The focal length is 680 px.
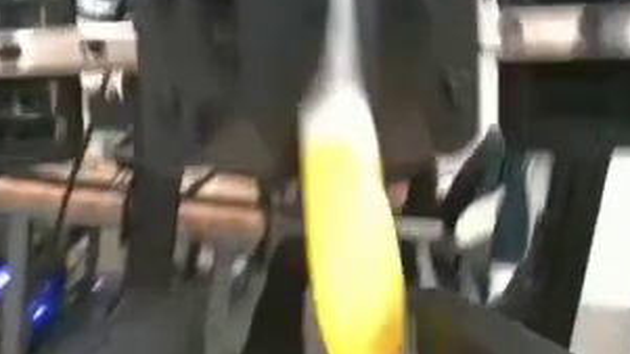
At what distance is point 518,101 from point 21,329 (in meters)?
1.994

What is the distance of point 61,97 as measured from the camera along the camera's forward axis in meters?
0.172

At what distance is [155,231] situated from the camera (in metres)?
0.555

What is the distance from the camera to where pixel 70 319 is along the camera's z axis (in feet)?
8.331

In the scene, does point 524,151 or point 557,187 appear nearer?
point 524,151

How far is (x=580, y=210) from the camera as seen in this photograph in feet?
1.948

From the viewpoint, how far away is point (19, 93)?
0.554 ft

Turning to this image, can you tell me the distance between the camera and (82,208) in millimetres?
1807

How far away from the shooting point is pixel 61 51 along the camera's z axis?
0.528 feet

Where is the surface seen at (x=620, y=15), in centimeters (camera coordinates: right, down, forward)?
(7.5, -4.0, 17.6)

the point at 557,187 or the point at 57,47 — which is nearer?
the point at 57,47

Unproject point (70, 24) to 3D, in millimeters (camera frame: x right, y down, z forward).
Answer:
(-62, -39, 168)

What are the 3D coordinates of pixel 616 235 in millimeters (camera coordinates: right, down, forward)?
(1515, 302, 3563)

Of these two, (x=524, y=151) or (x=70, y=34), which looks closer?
(x=70, y=34)

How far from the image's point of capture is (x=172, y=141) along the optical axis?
0.480 ft

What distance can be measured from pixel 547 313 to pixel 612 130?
459 millimetres

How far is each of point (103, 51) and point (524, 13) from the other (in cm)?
10.6

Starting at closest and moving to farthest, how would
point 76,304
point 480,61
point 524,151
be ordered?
point 480,61 → point 524,151 → point 76,304

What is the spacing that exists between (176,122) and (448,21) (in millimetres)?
62

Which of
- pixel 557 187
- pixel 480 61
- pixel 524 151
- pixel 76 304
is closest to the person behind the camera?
pixel 480 61

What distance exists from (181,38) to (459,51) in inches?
2.37

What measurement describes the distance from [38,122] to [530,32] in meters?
0.127

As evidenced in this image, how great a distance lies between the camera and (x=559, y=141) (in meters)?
0.184
